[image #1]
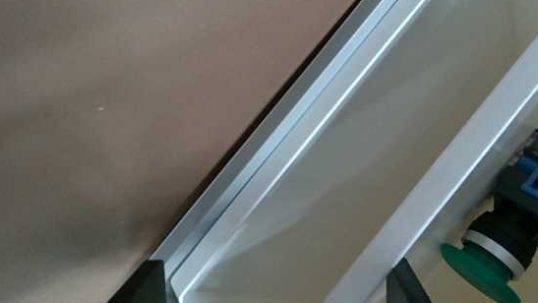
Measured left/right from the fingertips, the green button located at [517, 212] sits 4.5in to the right.
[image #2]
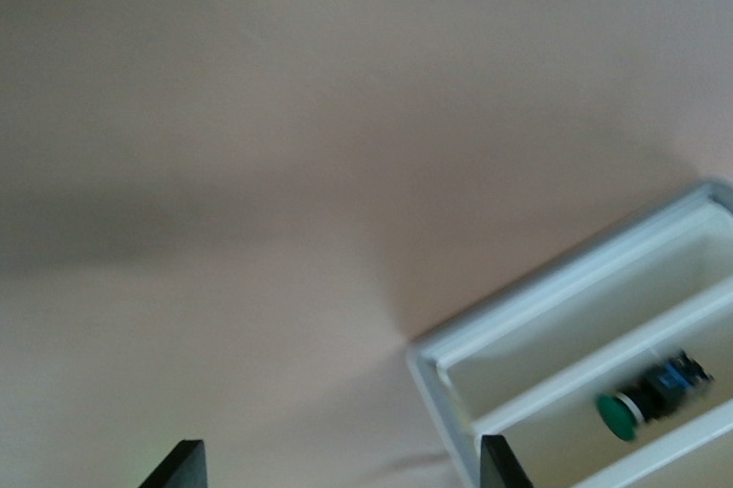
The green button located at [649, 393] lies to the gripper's right.
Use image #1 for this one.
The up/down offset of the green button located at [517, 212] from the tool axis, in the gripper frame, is 0.7in up.
